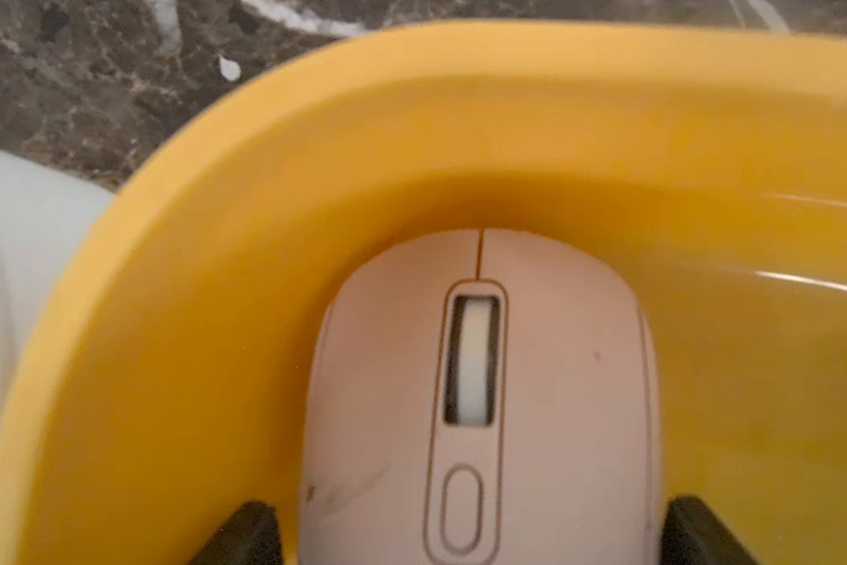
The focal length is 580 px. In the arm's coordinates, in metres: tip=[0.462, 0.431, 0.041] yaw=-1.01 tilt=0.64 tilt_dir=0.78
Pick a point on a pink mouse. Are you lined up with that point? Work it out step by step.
Pink mouse: pixel (478, 456)
Where the gripper would land, going straight down: (472, 532)
Gap right in the image ≈ 0.003 m
Gap up in the image ≈ 0.015 m
Image right, in the arm's axes = (cos(yaw), sin(yaw)) = (cos(-1.01), sin(-1.01)) = (0.532, -0.847)
Image up, in the arm's axes = (-sin(yaw), cos(yaw)) = (0.847, 0.532)
Move = gap right · image right + gap up · image up = 0.003 · (0.532, -0.847) + 0.015 · (0.847, 0.532) = (0.014, 0.005) m
Target = tip + move = (0.462, 0.431) + (0.014, 0.005) = (0.476, 0.436) m
Length of the move = √(0.014² + 0.005²) = 0.015 m
Lined up (within 0.02 m)? 0.015 < 0.02, so yes
